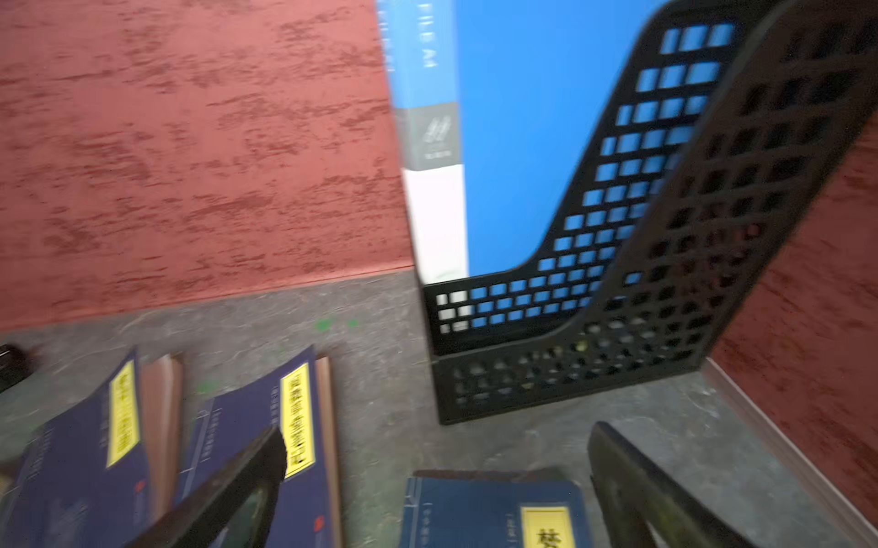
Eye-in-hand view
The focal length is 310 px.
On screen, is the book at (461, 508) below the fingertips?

Yes.

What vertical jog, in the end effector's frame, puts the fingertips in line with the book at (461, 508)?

The gripper's vertical error to the book at (461, 508), expressed in its own frame, is 16.4 centimetres down.

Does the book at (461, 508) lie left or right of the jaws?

Relative to the end effector, the book at (461, 508) falls on the right.

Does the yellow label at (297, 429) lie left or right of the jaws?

Relative to the end effector, the yellow label at (297, 429) falls on the left.

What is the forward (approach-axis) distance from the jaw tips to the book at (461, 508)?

Counting only the direction the gripper points, the book at (461, 508) is ahead of the jaw tips by 6.9 centimetres.

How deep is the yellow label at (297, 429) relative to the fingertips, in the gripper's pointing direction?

The remaining forward travel before the fingers are even with the yellow label at (297, 429) is 12.4 centimetres.

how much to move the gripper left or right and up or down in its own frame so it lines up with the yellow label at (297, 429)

The alignment correction needed for the yellow label at (297, 429) in the end effector's frame is 12.3 centimetres to the left and 15.3 centimetres down.

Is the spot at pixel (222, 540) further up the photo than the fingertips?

No.

